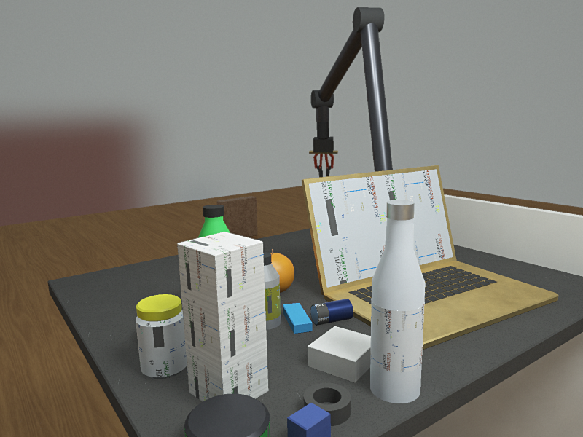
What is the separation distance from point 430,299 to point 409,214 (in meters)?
0.34

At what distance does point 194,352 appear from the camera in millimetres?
539

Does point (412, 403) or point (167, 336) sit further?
point (167, 336)

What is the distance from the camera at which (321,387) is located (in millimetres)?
539

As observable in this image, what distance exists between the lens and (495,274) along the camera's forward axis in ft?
2.98

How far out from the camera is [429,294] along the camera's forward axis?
0.82 meters

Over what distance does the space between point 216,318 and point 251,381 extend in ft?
0.33

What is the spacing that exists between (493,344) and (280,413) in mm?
336

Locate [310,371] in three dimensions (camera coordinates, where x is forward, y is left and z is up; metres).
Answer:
(0.607, -0.025, -0.200)

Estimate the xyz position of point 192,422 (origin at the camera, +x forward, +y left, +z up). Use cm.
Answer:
(45.8, 9.8, -20.1)

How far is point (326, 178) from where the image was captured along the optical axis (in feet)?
2.85

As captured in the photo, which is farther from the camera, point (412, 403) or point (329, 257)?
point (329, 257)

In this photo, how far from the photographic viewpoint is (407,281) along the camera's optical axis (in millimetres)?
508

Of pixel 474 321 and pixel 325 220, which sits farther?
pixel 325 220

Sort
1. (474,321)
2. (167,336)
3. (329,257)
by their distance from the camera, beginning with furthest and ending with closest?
1. (329,257)
2. (474,321)
3. (167,336)

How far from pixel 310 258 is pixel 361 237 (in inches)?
8.39

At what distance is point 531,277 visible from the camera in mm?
926

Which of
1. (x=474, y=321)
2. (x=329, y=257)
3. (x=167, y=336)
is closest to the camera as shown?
(x=167, y=336)

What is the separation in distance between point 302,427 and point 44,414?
145.4 cm

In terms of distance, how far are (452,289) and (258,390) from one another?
44.5 centimetres

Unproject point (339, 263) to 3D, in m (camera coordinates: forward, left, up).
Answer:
(0.859, -0.090, -0.083)

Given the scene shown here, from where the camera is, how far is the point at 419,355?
534 mm

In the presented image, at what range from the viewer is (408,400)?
538 millimetres
